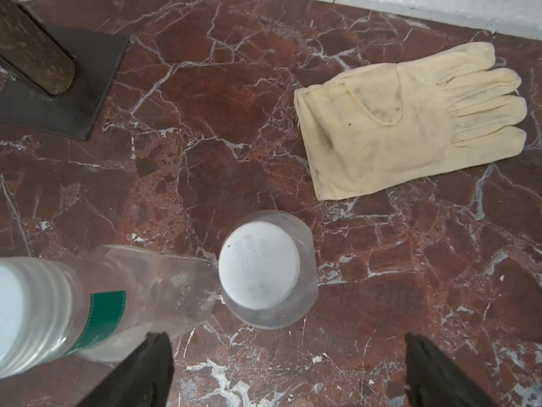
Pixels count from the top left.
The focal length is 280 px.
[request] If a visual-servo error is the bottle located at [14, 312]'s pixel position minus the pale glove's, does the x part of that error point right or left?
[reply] left
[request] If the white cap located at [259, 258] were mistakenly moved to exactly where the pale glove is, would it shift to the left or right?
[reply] right
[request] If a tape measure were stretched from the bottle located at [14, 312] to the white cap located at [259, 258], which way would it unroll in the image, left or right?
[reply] right
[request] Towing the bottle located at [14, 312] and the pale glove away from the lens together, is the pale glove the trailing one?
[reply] no
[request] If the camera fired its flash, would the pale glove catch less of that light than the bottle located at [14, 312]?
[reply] yes
